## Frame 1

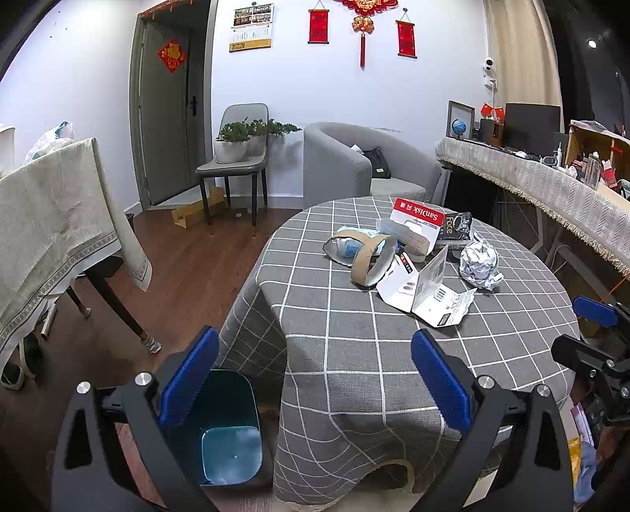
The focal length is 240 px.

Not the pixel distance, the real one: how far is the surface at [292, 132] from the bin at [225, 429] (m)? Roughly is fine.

1.7

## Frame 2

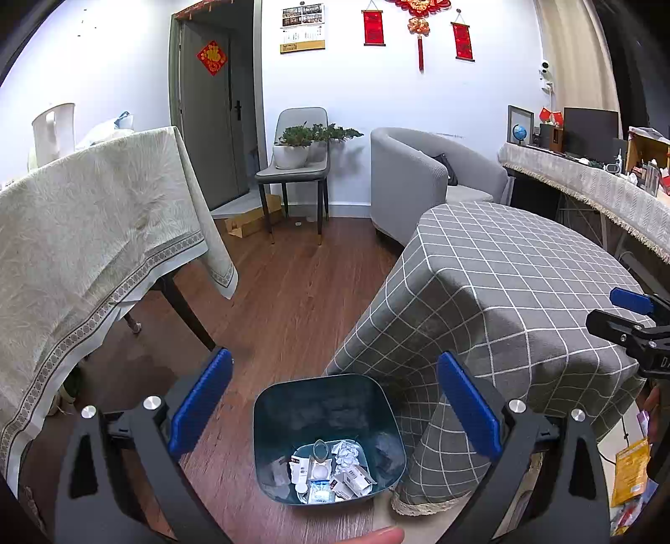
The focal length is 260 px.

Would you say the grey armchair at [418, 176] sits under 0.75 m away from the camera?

no

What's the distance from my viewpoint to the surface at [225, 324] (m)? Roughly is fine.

1.0

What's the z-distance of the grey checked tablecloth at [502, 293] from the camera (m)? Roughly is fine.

0.2

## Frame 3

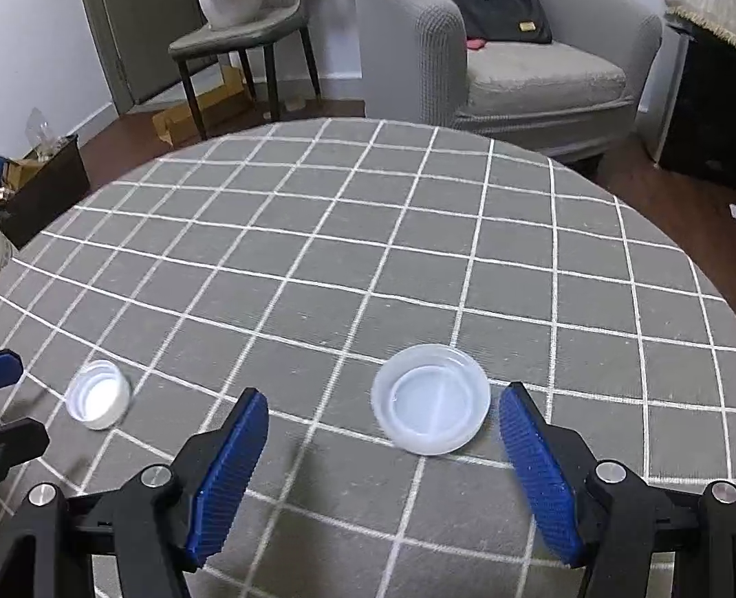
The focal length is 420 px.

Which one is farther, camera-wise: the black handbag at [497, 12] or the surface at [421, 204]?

black handbag at [497, 12]

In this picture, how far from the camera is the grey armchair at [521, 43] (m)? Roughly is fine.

0.9

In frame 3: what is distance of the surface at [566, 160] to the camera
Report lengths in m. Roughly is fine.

0.9

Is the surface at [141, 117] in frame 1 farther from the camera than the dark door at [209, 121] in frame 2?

no

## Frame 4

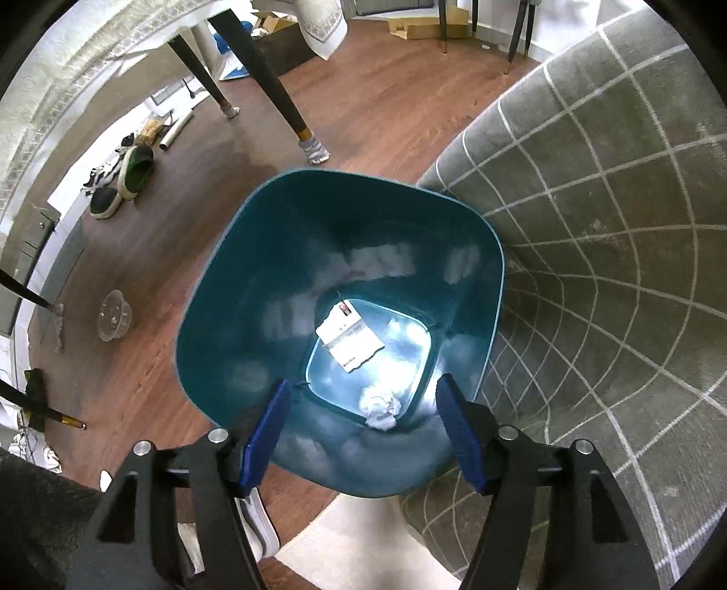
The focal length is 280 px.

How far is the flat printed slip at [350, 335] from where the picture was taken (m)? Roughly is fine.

0.4

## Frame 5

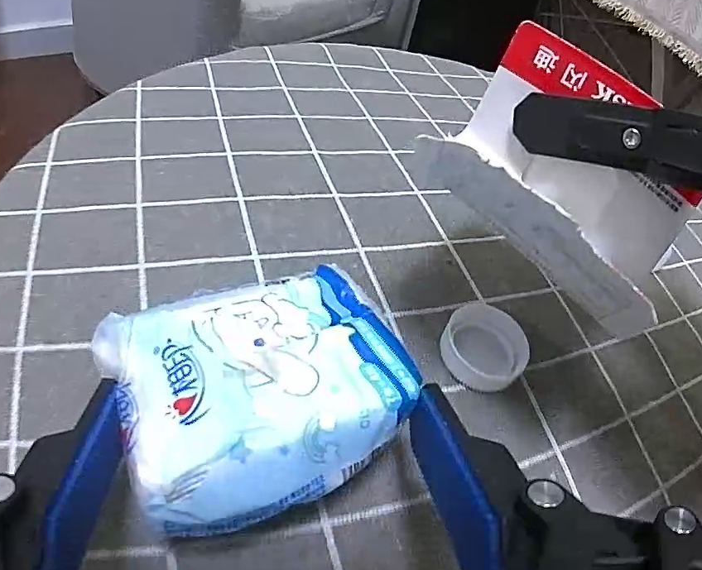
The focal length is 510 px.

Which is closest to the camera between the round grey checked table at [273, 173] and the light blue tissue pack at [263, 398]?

light blue tissue pack

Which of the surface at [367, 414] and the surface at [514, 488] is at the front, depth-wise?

surface at [514, 488]

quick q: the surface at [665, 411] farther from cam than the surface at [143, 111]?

no

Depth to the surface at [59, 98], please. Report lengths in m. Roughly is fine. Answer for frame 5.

1.1

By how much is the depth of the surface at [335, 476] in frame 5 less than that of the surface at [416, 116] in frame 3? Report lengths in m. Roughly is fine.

0.7

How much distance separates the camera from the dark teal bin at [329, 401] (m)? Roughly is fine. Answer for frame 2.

0.5

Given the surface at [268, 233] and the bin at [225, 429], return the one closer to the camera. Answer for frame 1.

bin at [225, 429]

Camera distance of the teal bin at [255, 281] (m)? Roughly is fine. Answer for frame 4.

0.3

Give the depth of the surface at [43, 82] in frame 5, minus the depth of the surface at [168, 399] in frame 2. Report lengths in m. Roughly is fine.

1.1

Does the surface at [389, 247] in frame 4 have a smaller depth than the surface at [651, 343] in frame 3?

no

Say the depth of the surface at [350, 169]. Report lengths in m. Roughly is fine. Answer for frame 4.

0.6

